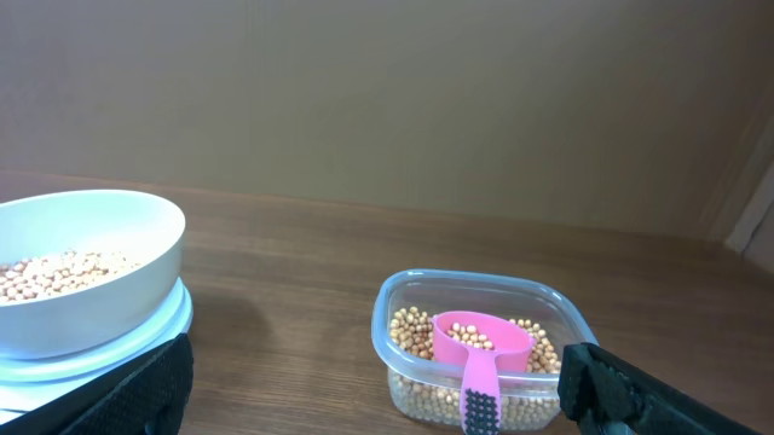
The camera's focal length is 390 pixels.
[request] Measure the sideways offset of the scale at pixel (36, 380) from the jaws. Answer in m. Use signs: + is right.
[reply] -0.230
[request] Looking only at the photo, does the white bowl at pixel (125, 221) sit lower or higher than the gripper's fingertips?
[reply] higher
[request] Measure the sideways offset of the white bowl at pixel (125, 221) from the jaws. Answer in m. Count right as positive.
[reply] -0.241
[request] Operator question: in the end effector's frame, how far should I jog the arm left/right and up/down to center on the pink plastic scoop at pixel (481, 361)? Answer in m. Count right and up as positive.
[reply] [0.062, -0.117]
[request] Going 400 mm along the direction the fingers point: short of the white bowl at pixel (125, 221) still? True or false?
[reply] false
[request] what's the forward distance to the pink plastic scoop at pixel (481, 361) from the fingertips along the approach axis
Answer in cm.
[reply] 11.7
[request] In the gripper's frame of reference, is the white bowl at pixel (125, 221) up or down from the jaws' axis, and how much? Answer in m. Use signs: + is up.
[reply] -0.083
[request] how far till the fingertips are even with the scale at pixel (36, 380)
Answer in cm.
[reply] 11.6
